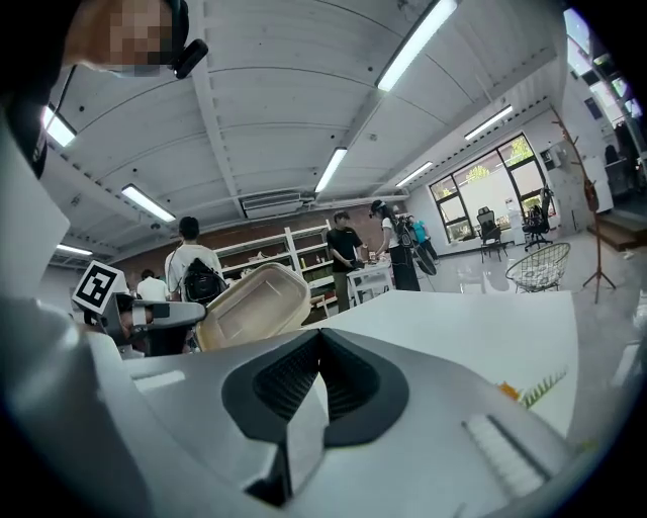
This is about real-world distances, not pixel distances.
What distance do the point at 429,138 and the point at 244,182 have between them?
3914mm

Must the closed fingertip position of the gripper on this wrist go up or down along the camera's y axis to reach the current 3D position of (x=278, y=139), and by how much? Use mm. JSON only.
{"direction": "up", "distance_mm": 1731}

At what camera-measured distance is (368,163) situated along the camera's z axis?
310.1 cm

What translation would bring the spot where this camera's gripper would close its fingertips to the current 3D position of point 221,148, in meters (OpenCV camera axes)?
(-1.283, -1.466, 1.452)

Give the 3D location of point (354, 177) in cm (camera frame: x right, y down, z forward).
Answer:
(87.0, -200.5, 362.4)

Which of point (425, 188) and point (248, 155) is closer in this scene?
point (248, 155)

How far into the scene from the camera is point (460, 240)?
375.2cm

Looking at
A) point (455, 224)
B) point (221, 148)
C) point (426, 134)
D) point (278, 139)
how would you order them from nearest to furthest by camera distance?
1. point (221, 148)
2. point (278, 139)
3. point (426, 134)
4. point (455, 224)

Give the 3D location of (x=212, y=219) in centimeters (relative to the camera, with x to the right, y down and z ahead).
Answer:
(-265.4, -91.1, 328.4)

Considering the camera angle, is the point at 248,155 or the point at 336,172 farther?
the point at 336,172

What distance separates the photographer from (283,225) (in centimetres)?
385.4

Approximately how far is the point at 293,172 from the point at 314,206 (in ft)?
4.386

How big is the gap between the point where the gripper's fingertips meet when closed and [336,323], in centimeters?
62.1

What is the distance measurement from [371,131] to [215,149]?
2.388 meters

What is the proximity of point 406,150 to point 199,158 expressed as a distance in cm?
394.1

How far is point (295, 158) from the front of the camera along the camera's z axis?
238.8 centimetres

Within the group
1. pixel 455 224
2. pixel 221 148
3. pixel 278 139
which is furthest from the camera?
pixel 455 224

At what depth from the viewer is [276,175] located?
269.5cm

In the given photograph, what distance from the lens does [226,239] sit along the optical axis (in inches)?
133.33

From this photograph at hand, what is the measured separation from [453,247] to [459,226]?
0.689 meters

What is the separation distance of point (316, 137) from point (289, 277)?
8.461 feet

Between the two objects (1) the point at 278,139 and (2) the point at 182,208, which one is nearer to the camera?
(1) the point at 278,139

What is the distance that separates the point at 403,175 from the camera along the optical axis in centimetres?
378.1

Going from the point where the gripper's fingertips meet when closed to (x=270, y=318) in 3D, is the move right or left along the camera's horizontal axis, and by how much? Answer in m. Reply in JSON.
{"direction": "left", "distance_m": 0.065}

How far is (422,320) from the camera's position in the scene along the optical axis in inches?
17.22

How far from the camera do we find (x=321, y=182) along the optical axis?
9.056ft

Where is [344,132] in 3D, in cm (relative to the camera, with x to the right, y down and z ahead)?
(37.9, -196.4, 202.8)
